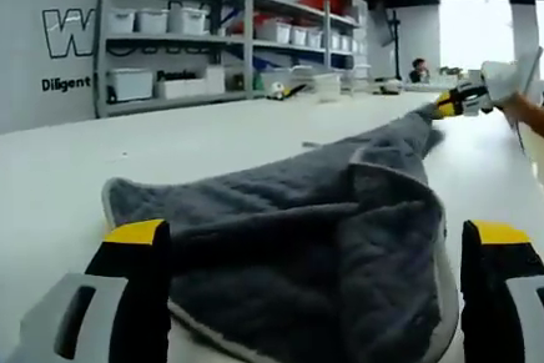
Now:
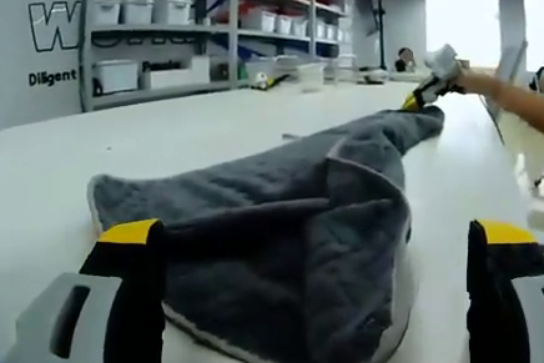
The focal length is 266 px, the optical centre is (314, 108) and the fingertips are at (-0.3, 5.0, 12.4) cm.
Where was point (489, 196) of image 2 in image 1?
[513, 202]
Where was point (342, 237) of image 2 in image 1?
[376, 239]
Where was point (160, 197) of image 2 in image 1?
[179, 203]
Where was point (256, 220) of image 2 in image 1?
[283, 225]
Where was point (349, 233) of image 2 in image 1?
[383, 235]
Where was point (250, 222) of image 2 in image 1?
[276, 227]
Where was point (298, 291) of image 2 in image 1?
[332, 296]
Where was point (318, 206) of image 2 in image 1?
[347, 210]
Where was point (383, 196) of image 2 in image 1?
[414, 198]
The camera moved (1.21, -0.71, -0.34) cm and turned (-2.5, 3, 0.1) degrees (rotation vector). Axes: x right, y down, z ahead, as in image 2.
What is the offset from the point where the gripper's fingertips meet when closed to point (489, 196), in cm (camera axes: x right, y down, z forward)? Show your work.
Match in image 1: (513, 202)
Lens distortion: too large to triangulate
Depth by eye ≈ 23.7 cm
Right of the camera ≈ 19.5 cm
Down from the camera ≈ 9.8 cm
Offset = (right, down, depth) − fingertips = (19.5, 9.8, 23.7) − (-0.3, 5.0, 12.4) = (19.8, 4.8, 11.3) cm
If I closed now, would that point be between the fingertips? no
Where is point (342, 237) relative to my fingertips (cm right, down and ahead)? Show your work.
Match in image 1: (376, 239)
Lens distortion: too large to triangulate
Depth by eye ≈ 15.4 cm
Right of the camera ≈ 1.8 cm
Down from the camera ≈ 8.2 cm
Offset = (right, down, depth) − fingertips = (1.8, 8.2, 15.4) − (-0.3, 5.0, 12.4) = (2.1, 3.2, 3.0) cm
If I closed now, would that point be between the fingertips? no
